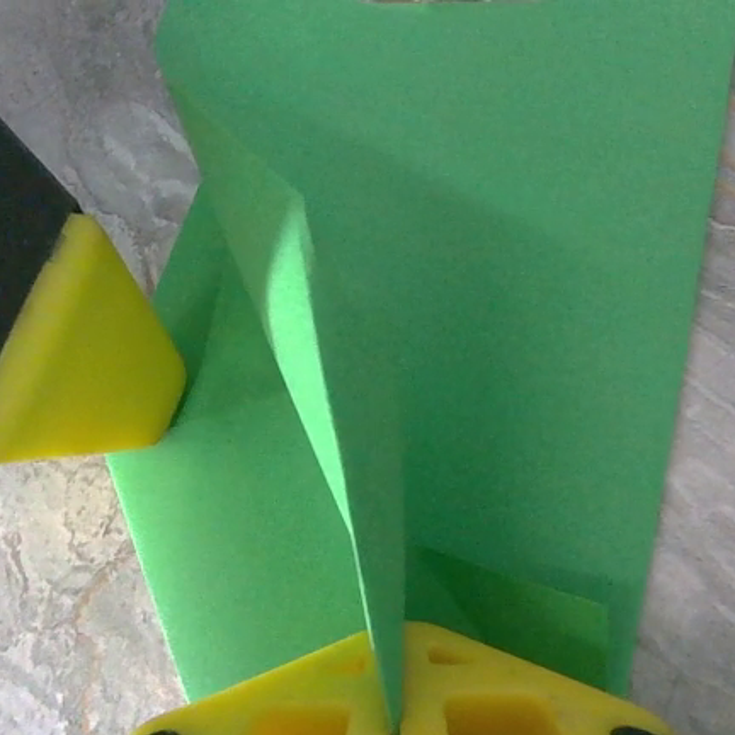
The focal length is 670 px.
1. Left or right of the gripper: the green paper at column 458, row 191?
Right, no doubt.
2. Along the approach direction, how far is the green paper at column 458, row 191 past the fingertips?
Roughly 0.053 meters.
